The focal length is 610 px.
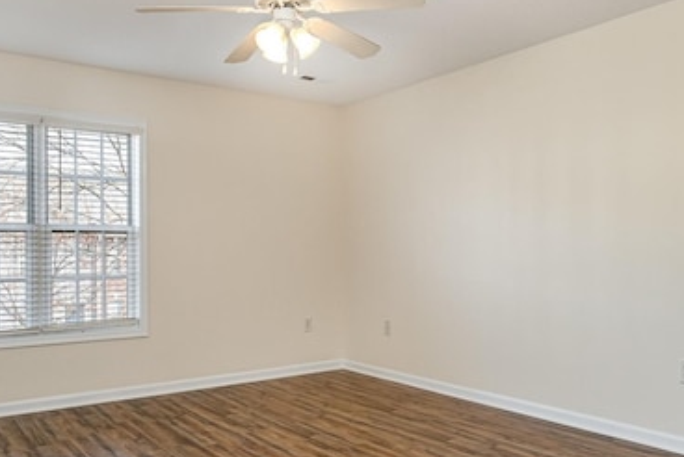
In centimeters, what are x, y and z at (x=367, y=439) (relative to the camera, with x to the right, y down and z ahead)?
(15, 129, 369)

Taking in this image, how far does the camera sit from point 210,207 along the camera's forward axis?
5.27 m

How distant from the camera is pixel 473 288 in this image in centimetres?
472

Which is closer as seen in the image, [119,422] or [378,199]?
[119,422]

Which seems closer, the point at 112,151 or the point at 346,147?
the point at 112,151

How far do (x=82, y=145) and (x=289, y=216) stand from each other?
1.89m

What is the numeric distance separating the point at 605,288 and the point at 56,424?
3.69 meters

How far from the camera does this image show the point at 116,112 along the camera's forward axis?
15.8ft

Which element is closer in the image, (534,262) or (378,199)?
(534,262)

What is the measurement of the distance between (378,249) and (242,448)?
2.58m

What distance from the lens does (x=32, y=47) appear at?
13.9ft

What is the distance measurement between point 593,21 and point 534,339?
6.88 ft

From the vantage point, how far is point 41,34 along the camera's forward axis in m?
3.98

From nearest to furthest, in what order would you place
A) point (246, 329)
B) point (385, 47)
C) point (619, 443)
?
point (619, 443) → point (385, 47) → point (246, 329)

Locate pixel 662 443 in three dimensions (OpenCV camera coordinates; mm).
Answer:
(1850, 1242, 3501)

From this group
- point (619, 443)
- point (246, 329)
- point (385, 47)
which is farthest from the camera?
point (246, 329)

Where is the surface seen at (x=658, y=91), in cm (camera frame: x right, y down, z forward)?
(184, -79, 360)

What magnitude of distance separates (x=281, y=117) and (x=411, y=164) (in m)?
1.32

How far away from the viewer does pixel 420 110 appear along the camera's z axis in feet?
17.2

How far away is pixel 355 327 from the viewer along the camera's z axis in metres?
5.91

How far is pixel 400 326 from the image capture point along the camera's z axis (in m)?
5.40

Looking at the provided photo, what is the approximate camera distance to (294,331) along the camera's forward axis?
5723 mm

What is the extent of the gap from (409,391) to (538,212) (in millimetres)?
1832
